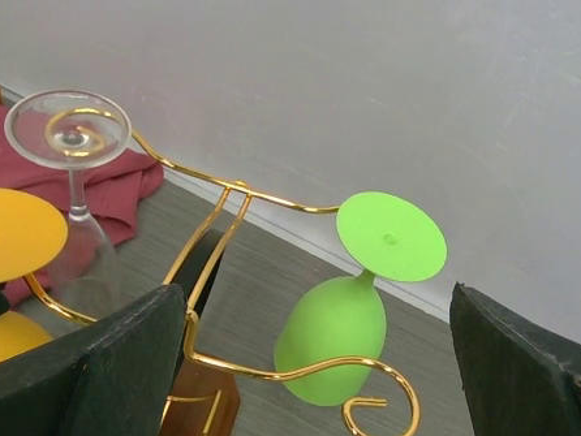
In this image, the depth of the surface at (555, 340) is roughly 9.5 centimeters.
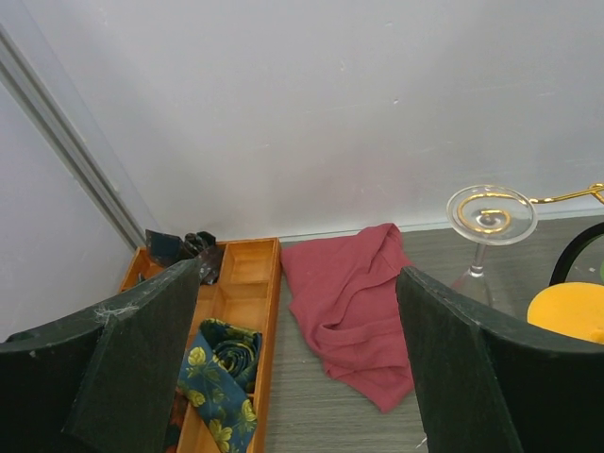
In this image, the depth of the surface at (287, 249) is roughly 61.4 centimeters.
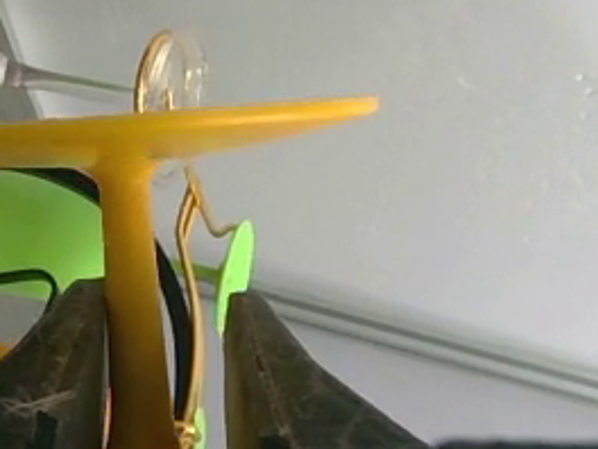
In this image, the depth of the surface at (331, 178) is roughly 83.8 centimeters.
